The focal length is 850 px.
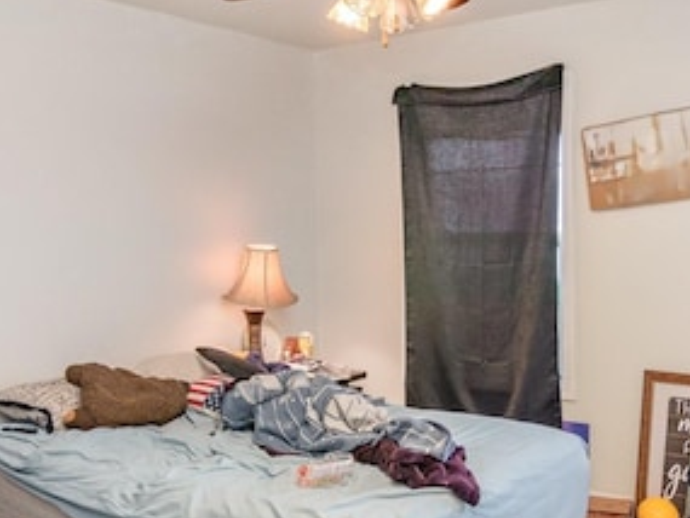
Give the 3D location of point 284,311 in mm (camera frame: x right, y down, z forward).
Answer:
(-363, 315, 5043)

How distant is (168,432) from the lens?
3.37 metres

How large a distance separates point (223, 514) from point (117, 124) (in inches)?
90.6

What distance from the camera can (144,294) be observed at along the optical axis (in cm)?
417

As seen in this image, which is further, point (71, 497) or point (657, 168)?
point (657, 168)

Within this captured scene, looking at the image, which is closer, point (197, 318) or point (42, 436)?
point (42, 436)

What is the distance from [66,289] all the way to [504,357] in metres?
2.23

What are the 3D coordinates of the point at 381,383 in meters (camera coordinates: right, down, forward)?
(0.21, 0.74, 4.99)

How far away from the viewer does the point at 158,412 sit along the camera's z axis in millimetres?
3482

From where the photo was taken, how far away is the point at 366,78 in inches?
198

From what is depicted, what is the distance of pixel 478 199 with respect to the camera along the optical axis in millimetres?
4562

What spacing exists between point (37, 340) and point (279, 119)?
199 centimetres

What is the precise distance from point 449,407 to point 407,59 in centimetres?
198

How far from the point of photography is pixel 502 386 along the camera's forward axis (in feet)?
14.6

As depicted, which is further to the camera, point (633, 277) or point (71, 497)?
point (633, 277)

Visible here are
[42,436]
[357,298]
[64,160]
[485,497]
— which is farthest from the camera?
[357,298]

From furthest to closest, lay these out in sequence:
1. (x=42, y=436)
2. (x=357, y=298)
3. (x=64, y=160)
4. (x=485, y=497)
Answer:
(x=357, y=298)
(x=64, y=160)
(x=42, y=436)
(x=485, y=497)

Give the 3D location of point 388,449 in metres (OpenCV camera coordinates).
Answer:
(0.14, 0.63, 2.78)

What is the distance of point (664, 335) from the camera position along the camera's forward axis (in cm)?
409

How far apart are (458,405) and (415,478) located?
2.10 metres

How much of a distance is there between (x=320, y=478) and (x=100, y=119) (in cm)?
218

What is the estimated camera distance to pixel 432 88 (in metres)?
4.73

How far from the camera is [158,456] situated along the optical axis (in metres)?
3.03
